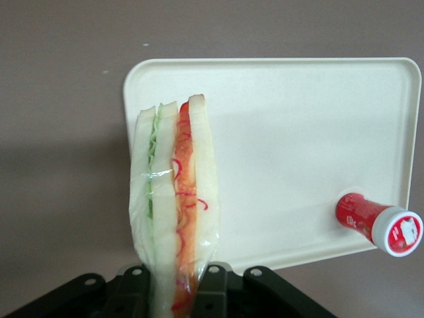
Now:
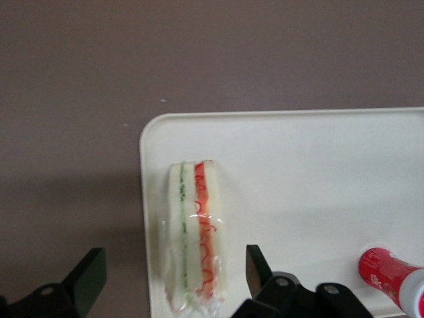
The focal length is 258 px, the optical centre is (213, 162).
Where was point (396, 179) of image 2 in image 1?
[373, 128]
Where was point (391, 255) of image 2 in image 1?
[365, 198]
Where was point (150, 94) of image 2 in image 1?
[131, 37]
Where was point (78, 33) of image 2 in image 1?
out of view
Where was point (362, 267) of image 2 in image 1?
[338, 210]
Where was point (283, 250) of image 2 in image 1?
[269, 198]
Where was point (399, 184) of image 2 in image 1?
[376, 133]
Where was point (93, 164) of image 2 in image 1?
[73, 115]
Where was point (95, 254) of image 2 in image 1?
on the gripper
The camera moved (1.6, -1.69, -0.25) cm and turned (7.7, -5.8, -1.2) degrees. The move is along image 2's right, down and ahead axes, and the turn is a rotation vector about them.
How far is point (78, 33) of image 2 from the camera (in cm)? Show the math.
In image 1: out of view, so can't triangulate
Estimated depth ≈ 27.0 cm
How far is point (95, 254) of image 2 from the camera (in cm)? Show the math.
In image 1: it moves with the camera, so can't triangulate
Estimated depth ≈ 13.6 cm
